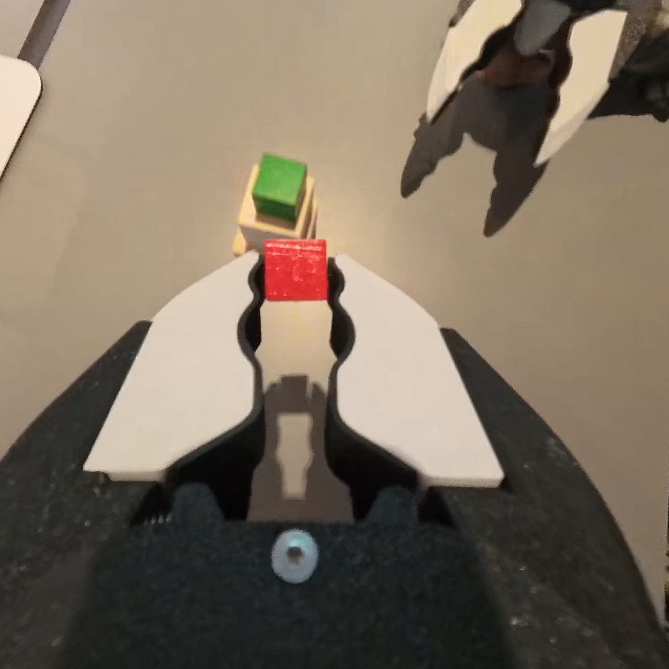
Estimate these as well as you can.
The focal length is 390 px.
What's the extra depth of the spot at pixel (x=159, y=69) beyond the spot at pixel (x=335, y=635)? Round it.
27 cm
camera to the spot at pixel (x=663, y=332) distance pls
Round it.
33 cm
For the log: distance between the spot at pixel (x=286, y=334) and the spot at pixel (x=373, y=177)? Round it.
15 cm
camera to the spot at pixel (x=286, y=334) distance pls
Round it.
31 cm
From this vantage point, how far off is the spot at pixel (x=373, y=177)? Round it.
32 cm
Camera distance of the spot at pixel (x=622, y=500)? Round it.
32 cm
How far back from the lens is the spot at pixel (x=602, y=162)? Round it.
34 cm
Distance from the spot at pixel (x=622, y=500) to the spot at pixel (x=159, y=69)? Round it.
51 cm
